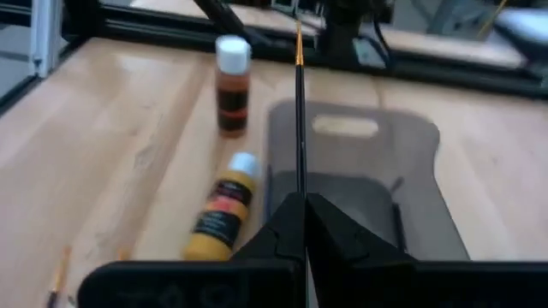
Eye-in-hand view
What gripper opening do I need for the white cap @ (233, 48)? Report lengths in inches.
about 1.1 inches

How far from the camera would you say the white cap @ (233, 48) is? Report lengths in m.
about 0.237 metres

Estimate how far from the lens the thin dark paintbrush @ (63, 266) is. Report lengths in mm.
about 199 millimetres

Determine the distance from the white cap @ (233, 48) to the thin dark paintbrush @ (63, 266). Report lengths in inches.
about 8.3 inches

